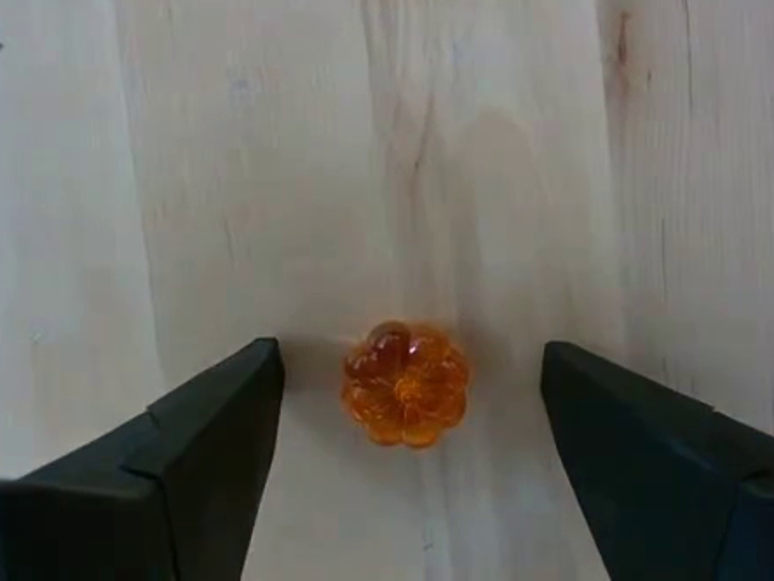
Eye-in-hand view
Left/right offset of the orange pumpkin trinket with respect to the end effector? I need it in cm. -> left by 0.3 cm
